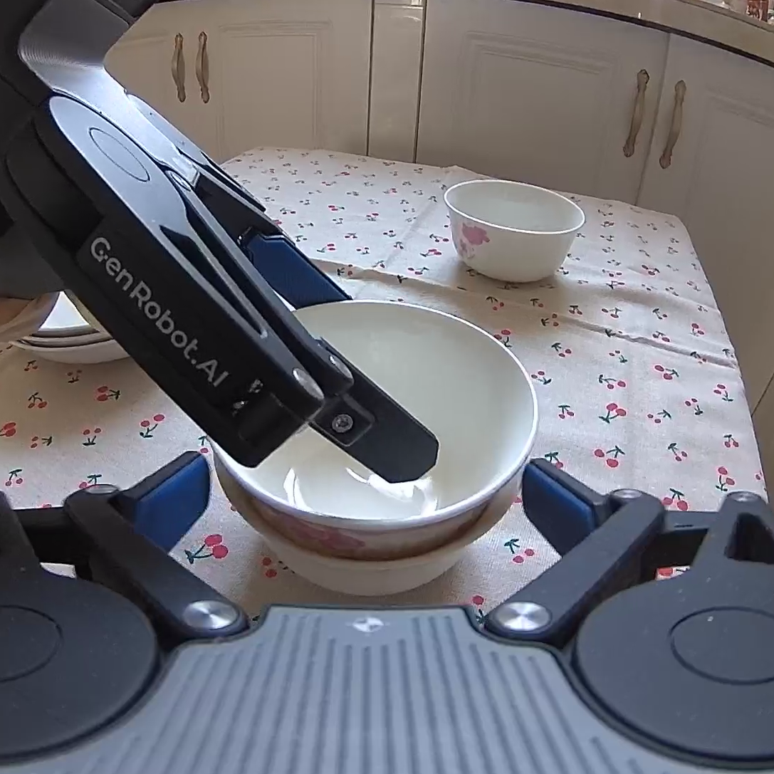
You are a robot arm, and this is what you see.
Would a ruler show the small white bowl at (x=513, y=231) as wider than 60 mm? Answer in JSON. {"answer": true}
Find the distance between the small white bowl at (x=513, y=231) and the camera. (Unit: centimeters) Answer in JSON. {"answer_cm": 34.6}
